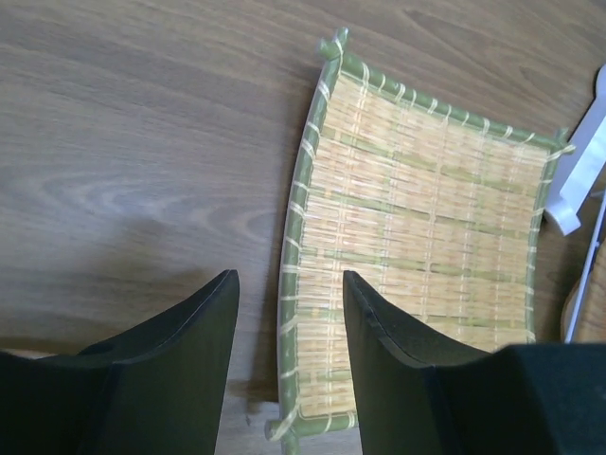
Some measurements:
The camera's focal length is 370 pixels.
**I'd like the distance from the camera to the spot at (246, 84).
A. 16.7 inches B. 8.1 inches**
B

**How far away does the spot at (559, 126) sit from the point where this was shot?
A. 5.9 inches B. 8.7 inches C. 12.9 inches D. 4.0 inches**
C

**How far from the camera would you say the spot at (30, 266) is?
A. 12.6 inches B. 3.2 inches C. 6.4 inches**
C

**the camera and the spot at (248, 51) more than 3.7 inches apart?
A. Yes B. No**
A

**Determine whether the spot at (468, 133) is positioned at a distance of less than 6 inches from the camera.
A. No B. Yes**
A

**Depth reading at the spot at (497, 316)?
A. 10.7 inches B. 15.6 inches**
A

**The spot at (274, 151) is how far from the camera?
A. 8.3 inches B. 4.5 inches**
A

